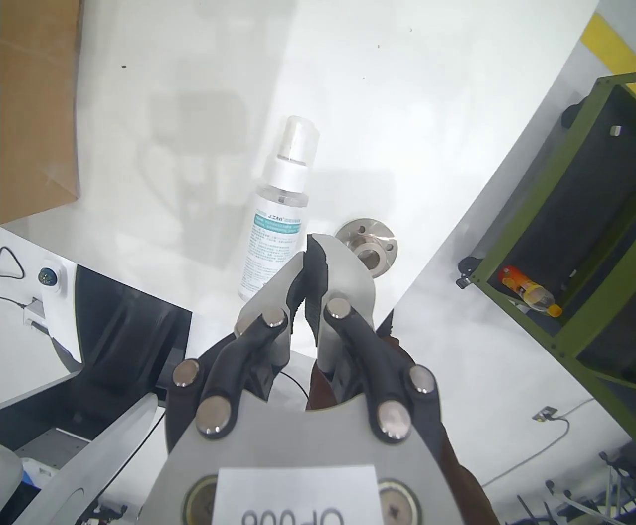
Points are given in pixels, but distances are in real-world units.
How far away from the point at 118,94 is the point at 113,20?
0.165 ft

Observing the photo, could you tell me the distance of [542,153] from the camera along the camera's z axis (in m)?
0.724

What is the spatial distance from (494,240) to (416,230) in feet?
2.913

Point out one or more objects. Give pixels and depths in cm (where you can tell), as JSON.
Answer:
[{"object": "round metal flange", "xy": [368, 247], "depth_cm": 18.9}, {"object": "green rack", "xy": [571, 223]}, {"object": "white spray bottle", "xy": [278, 219], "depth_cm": 17.1}, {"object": "orange bottle", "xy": [526, 291], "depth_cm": 66.4}]

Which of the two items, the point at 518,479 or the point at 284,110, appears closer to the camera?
the point at 284,110

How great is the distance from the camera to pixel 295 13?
0.149 metres

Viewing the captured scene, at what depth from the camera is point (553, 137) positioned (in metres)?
0.702

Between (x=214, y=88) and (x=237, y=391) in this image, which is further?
(x=214, y=88)

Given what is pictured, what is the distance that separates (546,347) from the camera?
49.6cm

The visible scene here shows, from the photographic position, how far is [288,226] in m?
0.176

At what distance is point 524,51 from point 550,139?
886 millimetres

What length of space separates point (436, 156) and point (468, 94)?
0.153 feet

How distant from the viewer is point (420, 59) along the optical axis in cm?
15.5

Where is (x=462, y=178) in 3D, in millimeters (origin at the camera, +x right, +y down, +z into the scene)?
(124, -60, 185)

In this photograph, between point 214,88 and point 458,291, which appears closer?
point 214,88

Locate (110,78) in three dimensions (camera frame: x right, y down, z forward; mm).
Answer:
(-151, -133, 170)

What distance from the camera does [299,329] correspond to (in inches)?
10.16

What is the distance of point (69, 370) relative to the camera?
733 mm
